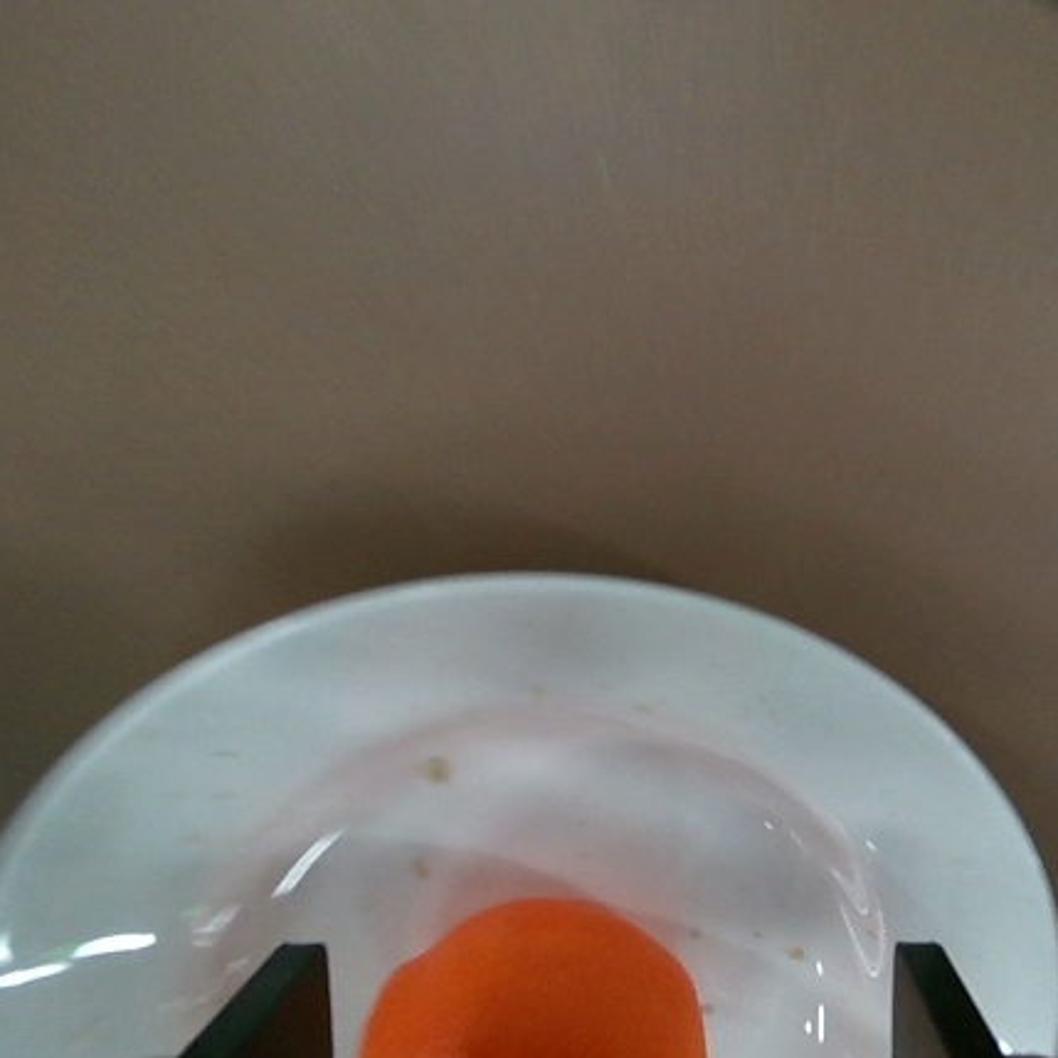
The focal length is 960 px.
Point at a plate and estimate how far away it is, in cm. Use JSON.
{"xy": [395, 763], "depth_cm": 20.3}
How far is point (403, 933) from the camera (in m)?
0.216
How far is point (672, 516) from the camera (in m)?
0.204
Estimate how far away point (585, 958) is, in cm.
19.6
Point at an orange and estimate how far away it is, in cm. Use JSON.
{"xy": [531, 1049], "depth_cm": 17.6}
